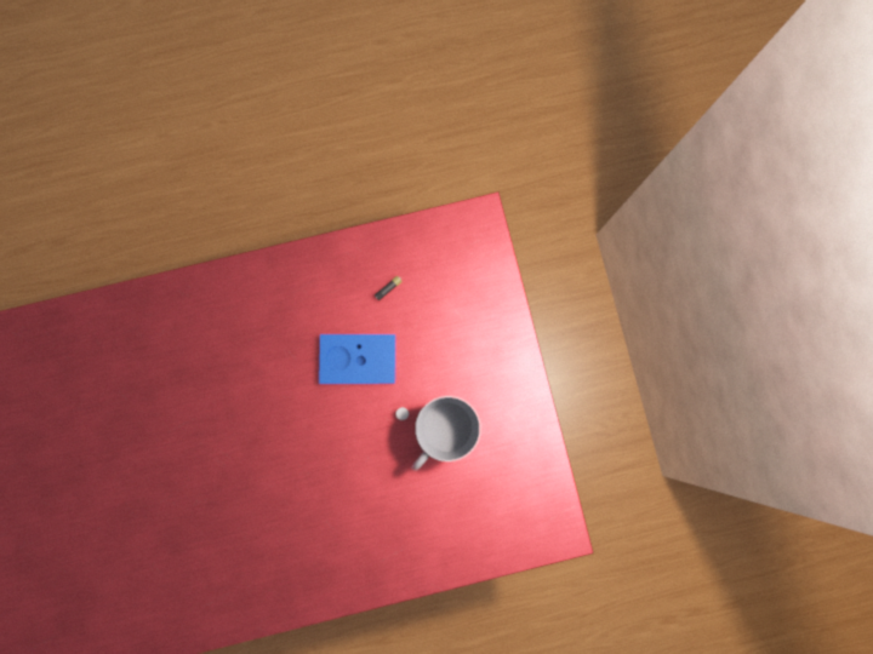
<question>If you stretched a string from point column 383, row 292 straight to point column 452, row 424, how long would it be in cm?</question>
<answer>24.2cm.</answer>
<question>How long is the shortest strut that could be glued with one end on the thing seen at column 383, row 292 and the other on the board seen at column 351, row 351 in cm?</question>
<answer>5.6cm.</answer>
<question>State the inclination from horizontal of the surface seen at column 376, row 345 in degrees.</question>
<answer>0 deg.</answer>
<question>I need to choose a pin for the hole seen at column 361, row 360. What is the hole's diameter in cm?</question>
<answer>1.6cm.</answer>
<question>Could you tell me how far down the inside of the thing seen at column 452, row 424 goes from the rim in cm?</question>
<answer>10.1cm.</answer>
